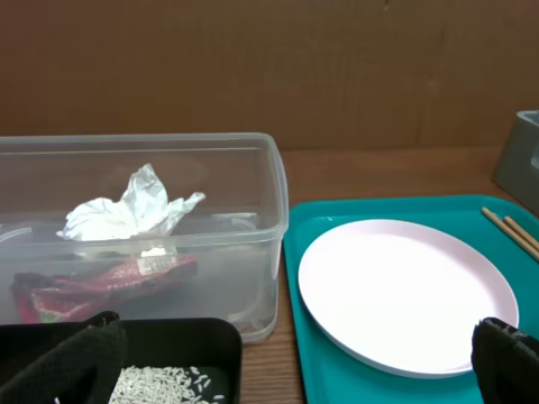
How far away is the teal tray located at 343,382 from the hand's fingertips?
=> 0.196 meters.
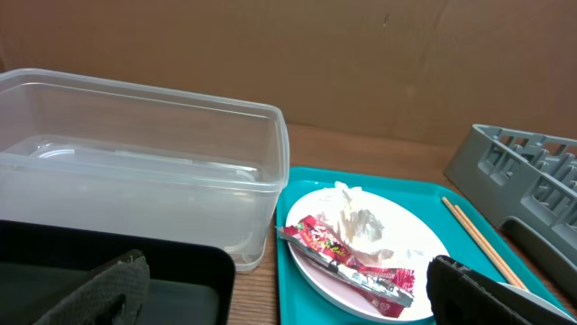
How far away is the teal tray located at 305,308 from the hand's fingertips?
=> 0.199 meters.
